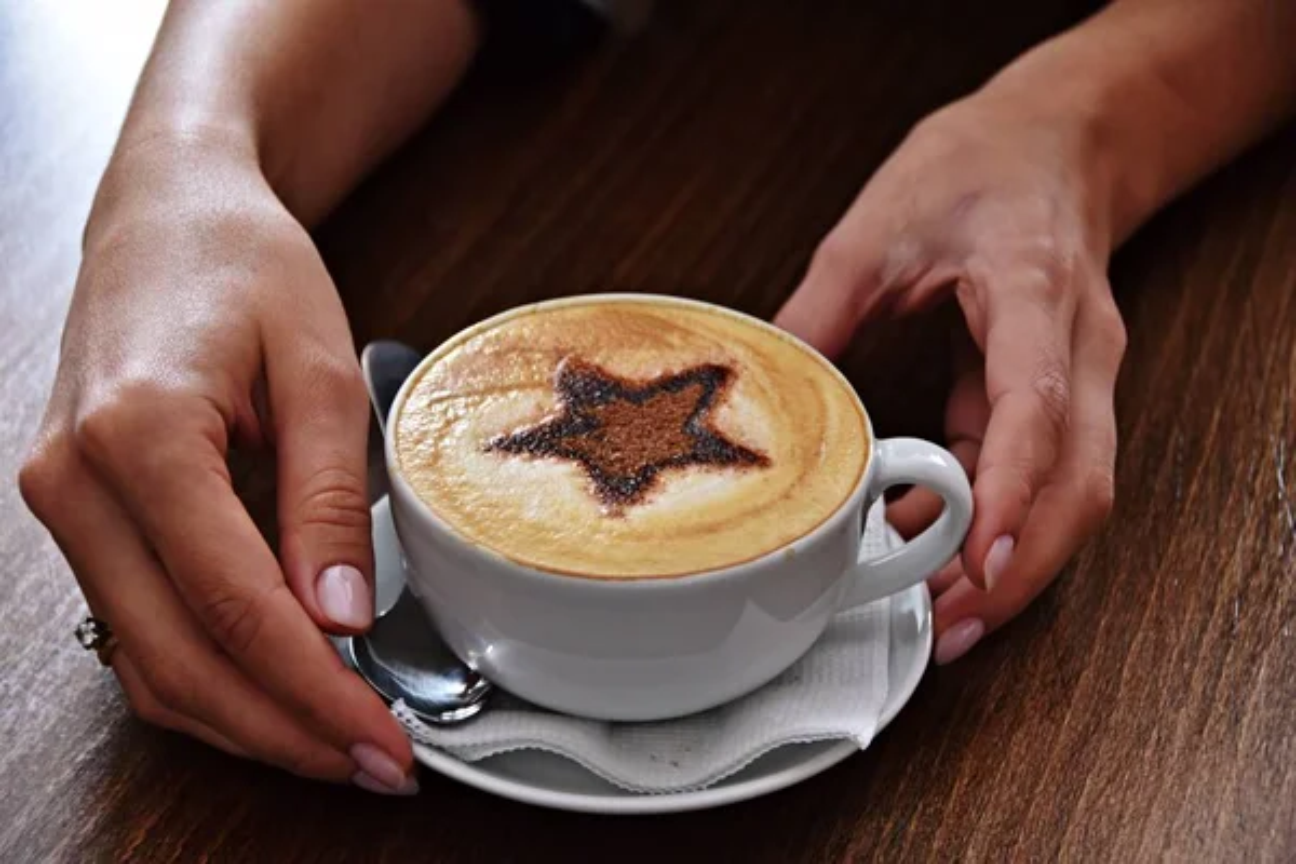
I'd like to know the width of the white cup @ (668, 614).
4.4in
